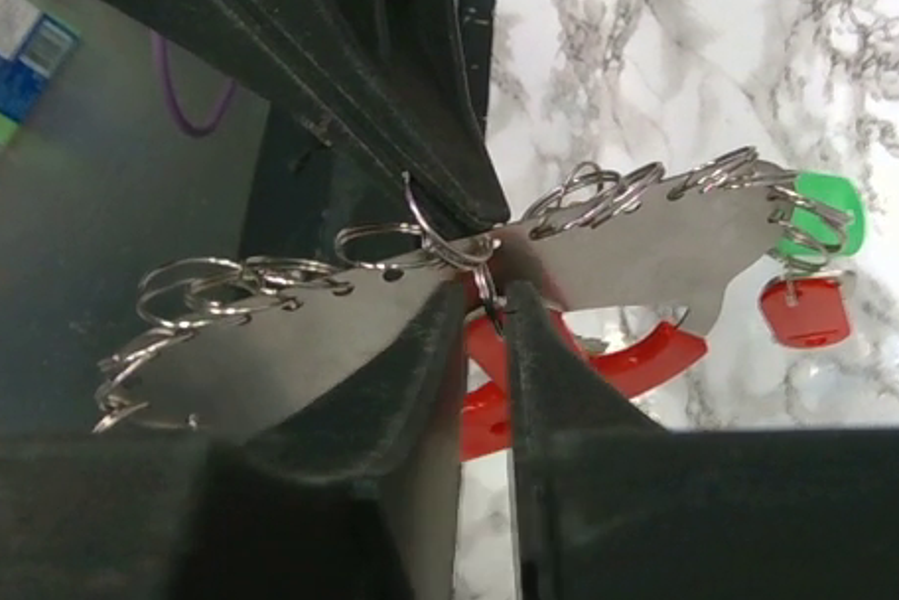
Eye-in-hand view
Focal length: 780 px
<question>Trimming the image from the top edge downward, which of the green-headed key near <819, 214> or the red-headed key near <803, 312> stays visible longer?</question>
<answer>the red-headed key</answer>
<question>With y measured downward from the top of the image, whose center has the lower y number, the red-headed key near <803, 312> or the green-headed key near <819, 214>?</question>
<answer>the green-headed key</answer>
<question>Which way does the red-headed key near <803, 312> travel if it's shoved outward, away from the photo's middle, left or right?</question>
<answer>right</answer>
